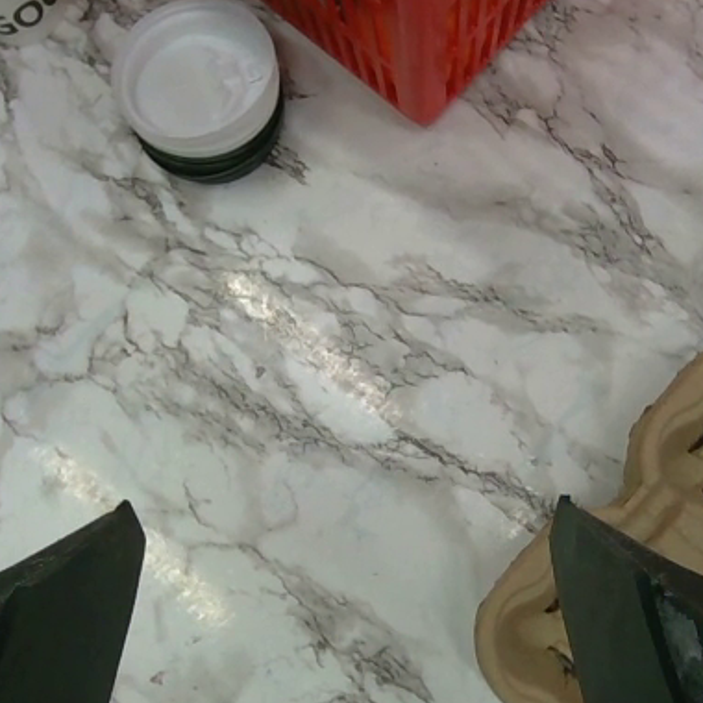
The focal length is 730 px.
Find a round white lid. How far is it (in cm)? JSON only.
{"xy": [197, 80], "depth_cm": 41.2}
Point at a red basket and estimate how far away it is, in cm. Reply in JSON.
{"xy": [415, 39], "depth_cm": 33.2}
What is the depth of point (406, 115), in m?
0.425
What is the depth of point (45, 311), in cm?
44.7
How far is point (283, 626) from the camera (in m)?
0.405
